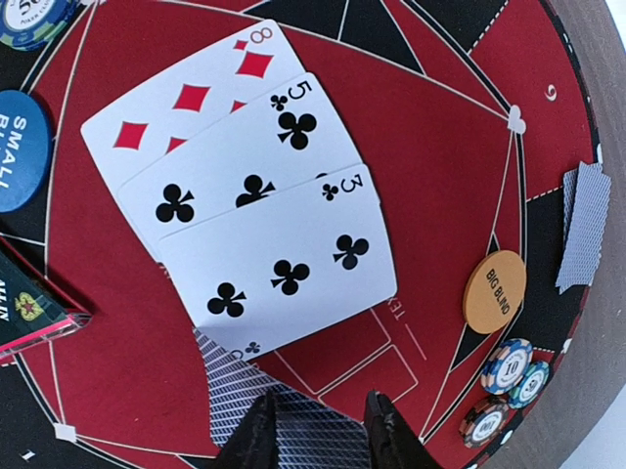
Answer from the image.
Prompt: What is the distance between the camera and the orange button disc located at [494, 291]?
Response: Approx. 161 mm.

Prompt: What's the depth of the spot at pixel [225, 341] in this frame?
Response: Approx. 125 mm.

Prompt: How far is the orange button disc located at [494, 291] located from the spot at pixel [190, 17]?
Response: Approx. 193 mm.

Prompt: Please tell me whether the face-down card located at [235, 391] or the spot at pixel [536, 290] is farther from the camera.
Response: The spot at pixel [536, 290].

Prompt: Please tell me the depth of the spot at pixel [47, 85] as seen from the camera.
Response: Approx. 90 mm.

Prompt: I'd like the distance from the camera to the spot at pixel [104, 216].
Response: Approx. 107 mm.

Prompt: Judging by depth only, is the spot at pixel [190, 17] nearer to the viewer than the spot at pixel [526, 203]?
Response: Yep.

